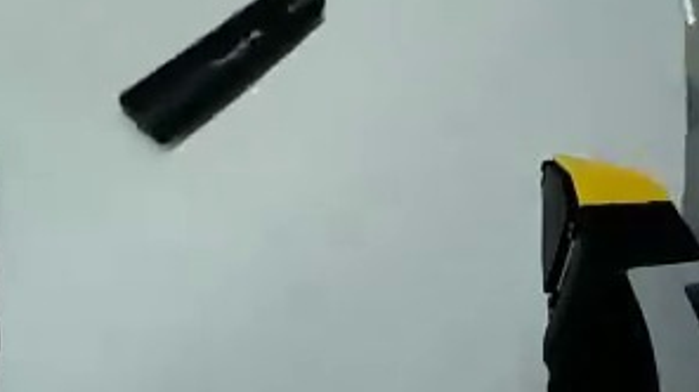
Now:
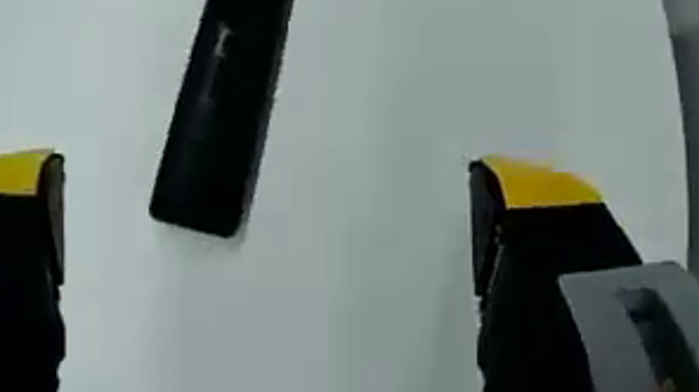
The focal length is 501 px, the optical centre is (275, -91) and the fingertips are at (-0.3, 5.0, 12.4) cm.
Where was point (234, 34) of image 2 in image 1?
[262, 36]
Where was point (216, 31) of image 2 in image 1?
[248, 31]
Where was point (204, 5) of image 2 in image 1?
[237, 12]
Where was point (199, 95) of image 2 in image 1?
[214, 59]
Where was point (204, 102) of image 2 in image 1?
[217, 64]
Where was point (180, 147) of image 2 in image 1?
[182, 81]
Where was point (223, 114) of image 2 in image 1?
[219, 72]
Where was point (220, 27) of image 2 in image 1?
[254, 30]
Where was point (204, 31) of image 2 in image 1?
[231, 25]
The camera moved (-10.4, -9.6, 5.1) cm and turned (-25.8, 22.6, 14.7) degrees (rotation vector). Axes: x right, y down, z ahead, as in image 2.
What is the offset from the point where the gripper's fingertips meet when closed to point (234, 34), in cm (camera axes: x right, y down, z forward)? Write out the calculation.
Same point in image 1: (262, 36)
Lens distortion: small
Corrected for the turn = (262, 36) rotated by (25.8, -22.6, -14.7) degrees = (57, -166)
Shift in y = -166 - 34 = -200 px
Pixels from centre = -166 - (-91) = -75 px
Depth = (focal length * move down - pixels from centre * move ahead) / shift = (501 * (-9.6) - (-75) * 5.1) / (-200) = (-4809.6 - (-382.5)) / (-200) = -4427.1 / (-200) = 22.1 cm
Right of the camera = (x - centre x) * depth / focal length = (234 - 275) * 22.1 / 501 = -1.8 cm
Down from the camera = (y - centre y) * depth / focal length = (34 - (-91)) * 22.1 / 501 = 5.5 cm
From the fingertips = (right, down, depth) - fingertips = (-1.8, 5.5, 22.1) - (-0.3, 5.0, 12.4) = (-1.5, 0.5, 9.7) cm
Is that point where the fingertips would close? no
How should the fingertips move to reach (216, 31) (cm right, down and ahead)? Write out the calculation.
Same point in image 1: (248, 31)
Lens distortion: small
Corrected for the turn = (248, 31) rotated by (25.8, -22.6, -14.7) degrees = (40, -167)
Shift in y = -167 - 31 = -198 px
Pixels from centre = -167 - (-91) = -76 px
Depth = (focal length * move down - pixels from centre * move ahead) / shift = (501 * (-9.6) - (-76) * 5.1) / (-198) = (-4809.6 - (-387.6)) / (-198) = -4422 / (-198) = 22.3 cm
Right of the camera: about -2.7 cm
Down from the camera: about 5.6 cm
From the fingertips = (right, down, depth) - fingertips = (-2.7, 5.6, 22.3) - (-0.3, 5.0, 12.4) = (-2.4, 0.6, 9.9) cm
Is that point where the fingertips would close? no
